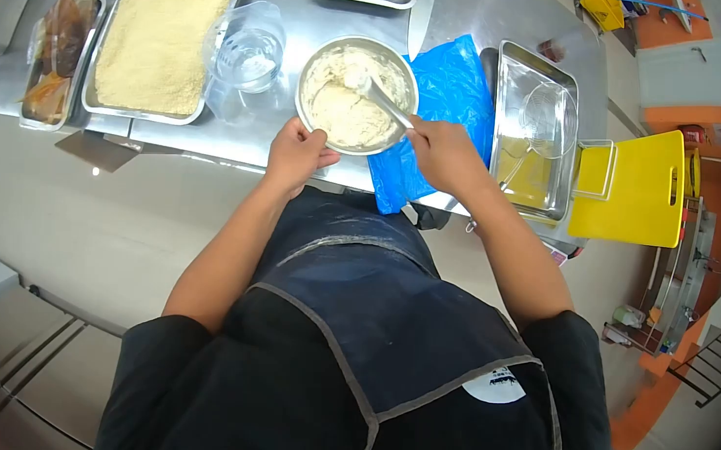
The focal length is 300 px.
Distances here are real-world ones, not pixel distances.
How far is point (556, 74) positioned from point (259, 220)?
773 millimetres

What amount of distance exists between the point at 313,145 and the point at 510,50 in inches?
22.72

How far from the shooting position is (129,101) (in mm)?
381

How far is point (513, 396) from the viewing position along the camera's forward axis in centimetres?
18.3

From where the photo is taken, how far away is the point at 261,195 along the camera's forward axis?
36.1 centimetres

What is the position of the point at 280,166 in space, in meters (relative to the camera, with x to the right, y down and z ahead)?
(-0.105, -0.077, 0.378)

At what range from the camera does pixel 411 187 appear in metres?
0.548

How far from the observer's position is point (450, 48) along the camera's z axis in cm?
50.4

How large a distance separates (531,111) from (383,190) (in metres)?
0.413

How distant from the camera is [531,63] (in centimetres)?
58.3

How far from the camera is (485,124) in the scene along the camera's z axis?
0.566 m

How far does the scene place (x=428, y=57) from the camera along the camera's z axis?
50.8cm

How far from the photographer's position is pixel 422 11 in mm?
486

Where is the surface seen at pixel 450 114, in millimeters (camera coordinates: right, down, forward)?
(178, -211, 536)

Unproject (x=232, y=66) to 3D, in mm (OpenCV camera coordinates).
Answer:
(-217, -274, 431)
